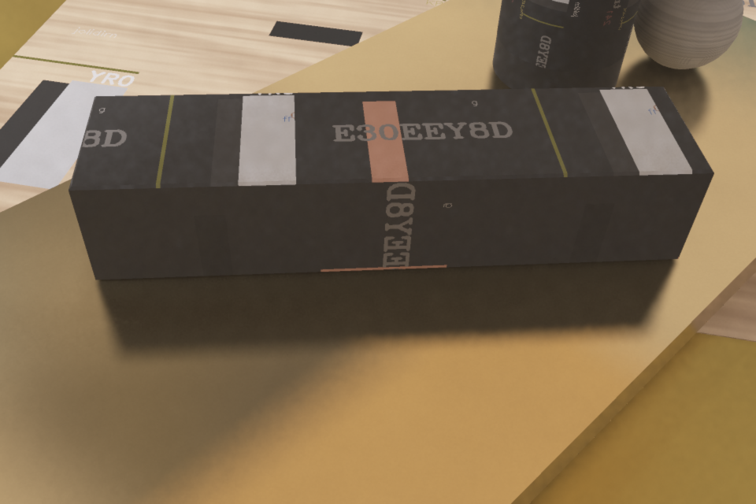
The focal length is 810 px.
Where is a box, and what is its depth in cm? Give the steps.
Pixel: (383, 180)
Edges: (68, 188), (712, 172)
Size in the image = sqrt((712 - 68)^2 + (188 - 172)^2) = 644 px
Real size ≈ 18.6 cm
Depth = focal length * real size / size in the image = 810 * 18.6 / 644 = 23.4 cm
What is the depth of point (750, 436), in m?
0.239
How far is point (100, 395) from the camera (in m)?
0.222
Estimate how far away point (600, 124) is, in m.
0.256
